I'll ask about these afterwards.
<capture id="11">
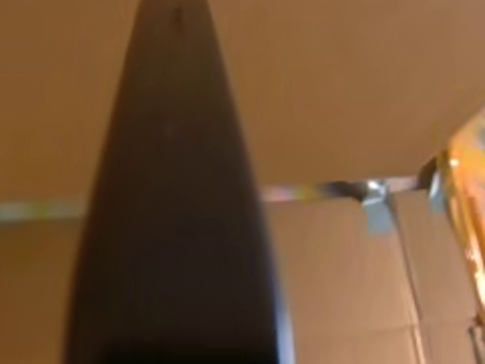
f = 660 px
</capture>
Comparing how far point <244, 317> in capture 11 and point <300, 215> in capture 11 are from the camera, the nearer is point <244, 317> in capture 11.
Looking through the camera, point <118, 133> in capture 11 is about 7.7 cm away.
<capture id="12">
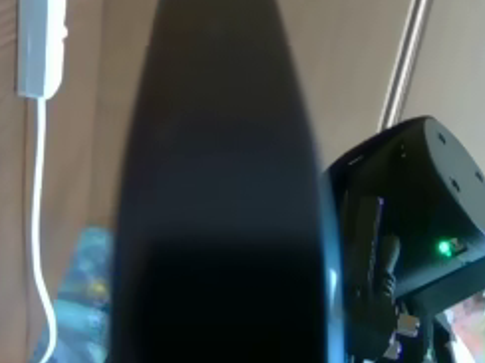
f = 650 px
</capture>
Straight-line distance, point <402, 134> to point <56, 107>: 49.2 cm.
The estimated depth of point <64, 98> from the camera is 70.8 cm.
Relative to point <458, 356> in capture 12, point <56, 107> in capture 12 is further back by 32.8 cm.
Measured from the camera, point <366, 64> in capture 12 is 93.4 cm away.
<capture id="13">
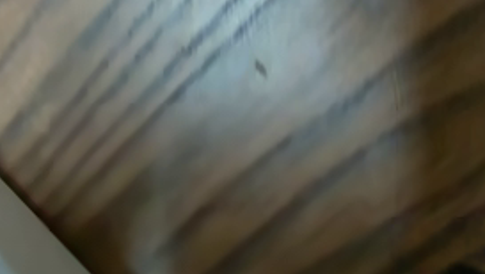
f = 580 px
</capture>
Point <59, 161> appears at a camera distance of 12.0 cm.
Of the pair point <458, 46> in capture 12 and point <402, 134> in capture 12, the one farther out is point <458, 46> in capture 12.
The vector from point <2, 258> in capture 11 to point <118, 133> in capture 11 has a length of 87.2 cm.
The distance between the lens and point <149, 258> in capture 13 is 12.1 cm.
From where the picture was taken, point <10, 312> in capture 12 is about 60.1 cm away.
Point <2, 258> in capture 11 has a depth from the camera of 88.1 cm.
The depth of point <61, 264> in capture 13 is 11.8 cm.
